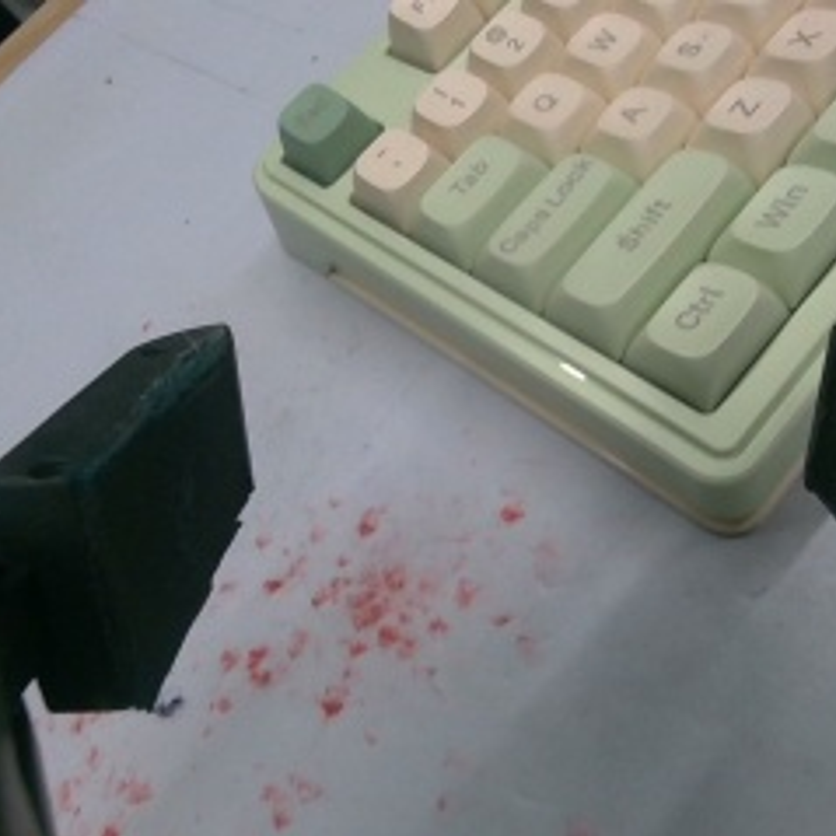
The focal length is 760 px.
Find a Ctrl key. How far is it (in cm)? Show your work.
Pixel: (697, 344)
Edges: (665, 386), (751, 276)
Span in the image = sqrt((751 - 665)^2 + (386 - 276)^2) = 140 px
Real span ≈ 2.2 cm
Depth = focal length * real span / span in the image = 760 * 2.2 / 140 = 11.9 cm
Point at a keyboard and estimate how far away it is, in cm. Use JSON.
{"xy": [627, 187], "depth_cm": 14.3}
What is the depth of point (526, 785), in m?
0.127
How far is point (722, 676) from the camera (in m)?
0.124
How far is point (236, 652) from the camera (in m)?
0.158
